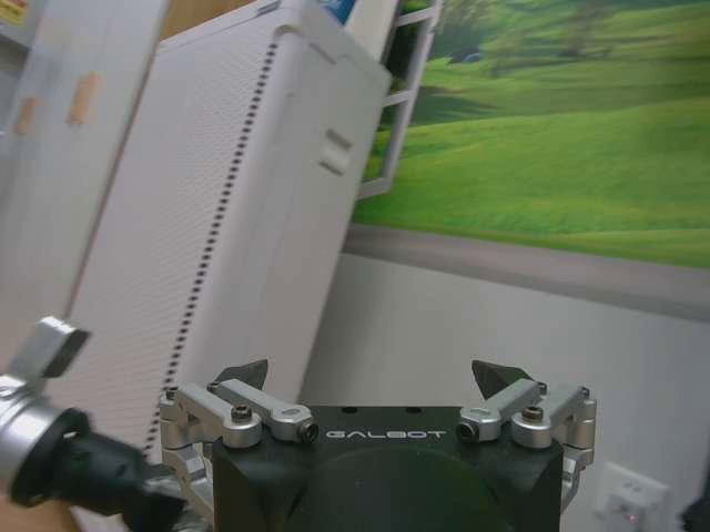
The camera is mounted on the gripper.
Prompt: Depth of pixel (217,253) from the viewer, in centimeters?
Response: 71

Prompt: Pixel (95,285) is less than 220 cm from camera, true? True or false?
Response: True

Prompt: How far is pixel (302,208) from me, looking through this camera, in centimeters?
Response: 81

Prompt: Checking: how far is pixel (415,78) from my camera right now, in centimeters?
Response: 116

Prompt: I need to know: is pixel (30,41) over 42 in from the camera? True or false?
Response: True

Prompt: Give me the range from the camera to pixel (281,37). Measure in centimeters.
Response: 73

